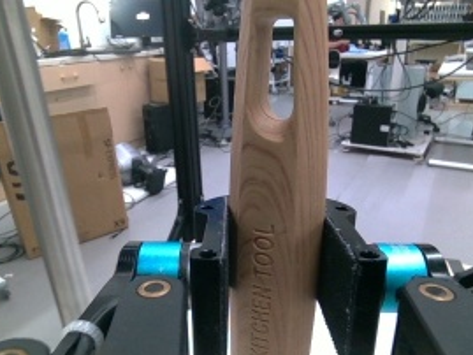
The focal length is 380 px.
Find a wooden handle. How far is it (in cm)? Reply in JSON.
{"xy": [278, 146], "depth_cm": 8.4}
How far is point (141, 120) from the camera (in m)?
3.327
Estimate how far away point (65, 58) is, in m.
2.707
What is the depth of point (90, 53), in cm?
296.8
